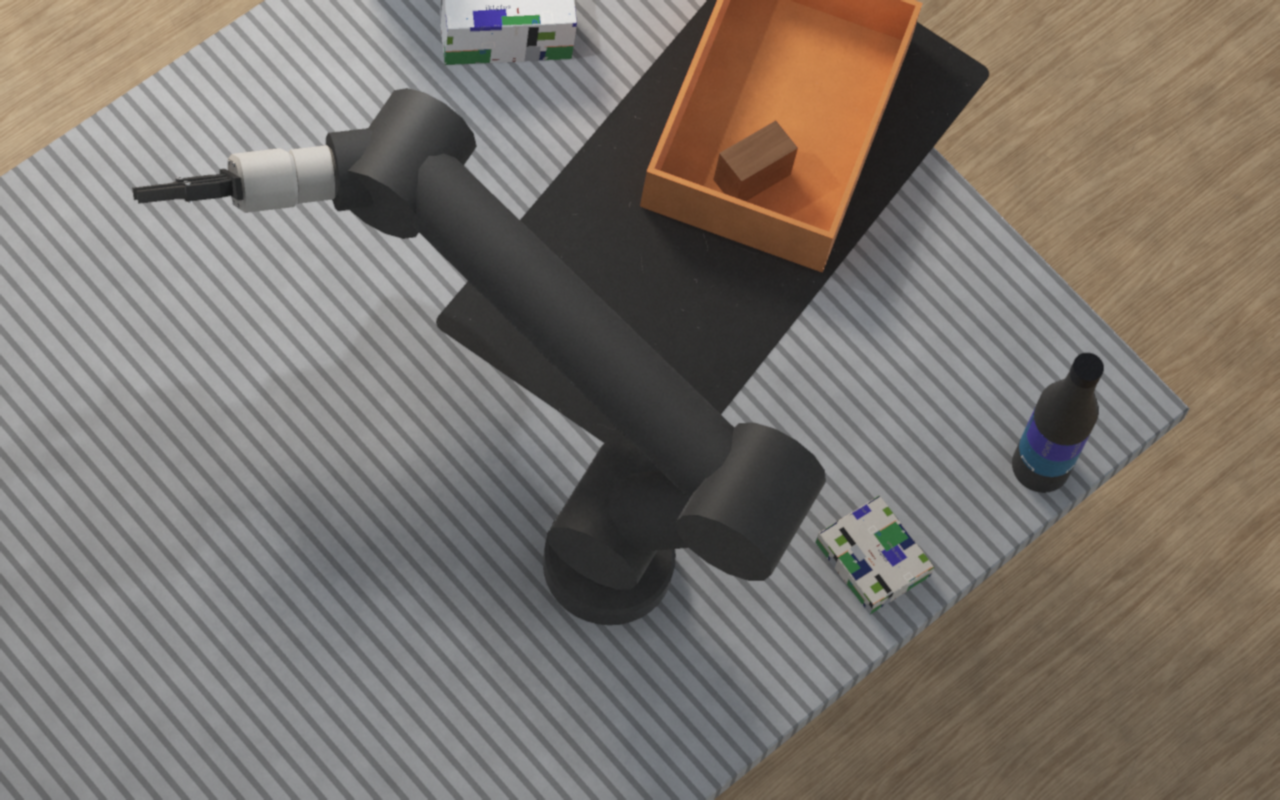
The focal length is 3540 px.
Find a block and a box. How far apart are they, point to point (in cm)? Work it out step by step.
Block: at (755, 162), depth ≈ 361.5 cm
Box: at (874, 554), depth ≈ 348.0 cm
Gap across the image ≈ 41.0 cm
Depth gap = 361.5 − 348.0 = 13.5 cm
Straight-line distance = √(gap across the image² + depth gap²) = √(41.0² + 13.5²) = 43.2 cm
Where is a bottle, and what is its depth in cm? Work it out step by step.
Location: (1059, 427)
Edge pixels: (1034, 408), (1089, 435)
Size in pixels = √((1089 − 1034)² + (435 − 408)²) = 61 px
Actual size ≈ 6.0 cm
Distance from the camera = focal length × actual size ÷ size in pixels = 3540 × 6.0 ÷ 61 = 348.2 cm
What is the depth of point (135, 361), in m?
3.522
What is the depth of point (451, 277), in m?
3.595
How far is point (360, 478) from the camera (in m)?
3.491
